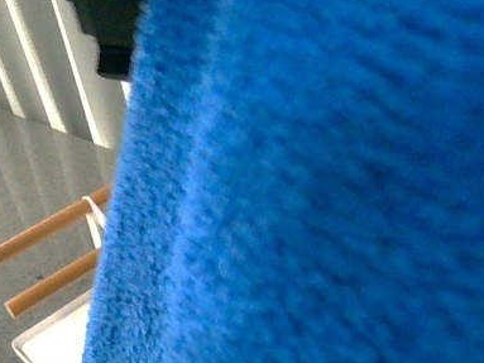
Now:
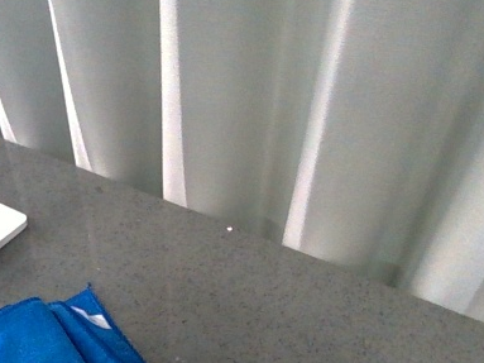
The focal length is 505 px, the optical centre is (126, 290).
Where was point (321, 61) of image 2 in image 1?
out of view
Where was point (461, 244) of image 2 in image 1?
out of view
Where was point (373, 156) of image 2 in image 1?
out of view
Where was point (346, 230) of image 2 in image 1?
out of view
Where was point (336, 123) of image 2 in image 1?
out of view
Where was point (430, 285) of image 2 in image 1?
out of view
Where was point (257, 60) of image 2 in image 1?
out of view
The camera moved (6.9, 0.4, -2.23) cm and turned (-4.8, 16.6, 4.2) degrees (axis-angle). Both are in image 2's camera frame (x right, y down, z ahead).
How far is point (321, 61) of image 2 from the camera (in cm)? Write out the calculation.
Same point in image 1: out of view, so can't triangulate
Depth by eye ~ 40.4 cm
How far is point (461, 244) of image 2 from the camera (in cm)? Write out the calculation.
Same point in image 1: out of view, so can't triangulate
Depth by eye ~ 43.2 cm
